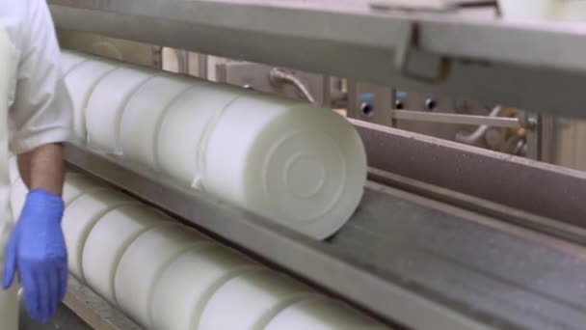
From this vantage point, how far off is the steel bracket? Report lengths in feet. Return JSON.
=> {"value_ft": 9.4}
